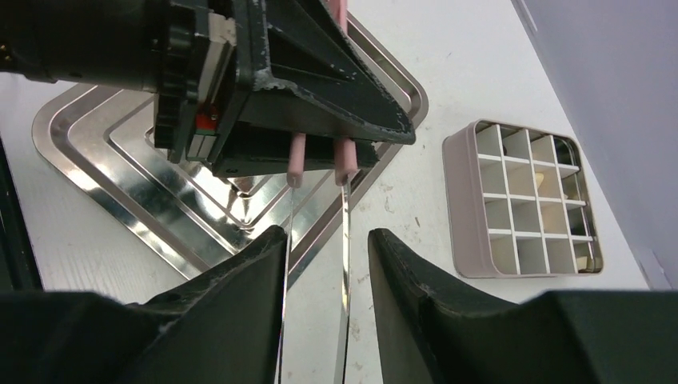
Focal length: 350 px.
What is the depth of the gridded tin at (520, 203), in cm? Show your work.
Actual size ≈ 18.4 cm
Edges: (512, 124), (529, 276)
Size in pixels = √((529 - 512)² + (276 - 124)²) = 153 px
Distance from the camera = focal length × actual size / size in pixels = 350 × 18.4 / 153 = 42.1 cm
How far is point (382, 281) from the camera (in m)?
0.104
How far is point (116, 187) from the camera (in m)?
0.298
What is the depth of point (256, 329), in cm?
8.2
